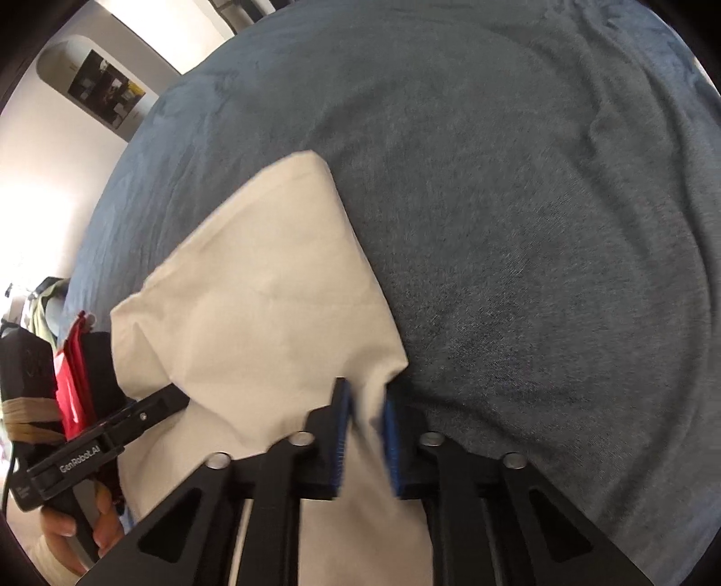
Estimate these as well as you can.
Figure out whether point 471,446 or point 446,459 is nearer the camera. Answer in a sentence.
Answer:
That would be point 446,459.
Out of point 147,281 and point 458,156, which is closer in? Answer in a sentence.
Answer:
It's point 458,156.
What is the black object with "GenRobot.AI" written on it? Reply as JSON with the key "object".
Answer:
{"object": "hand-held gripper"}
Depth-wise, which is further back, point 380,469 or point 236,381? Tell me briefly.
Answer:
Point 236,381, by depth.
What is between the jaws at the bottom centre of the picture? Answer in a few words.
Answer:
A cream-coloured cloth
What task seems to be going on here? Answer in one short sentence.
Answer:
Someone seems to be using grippers to handle or fold a piece of cloth.
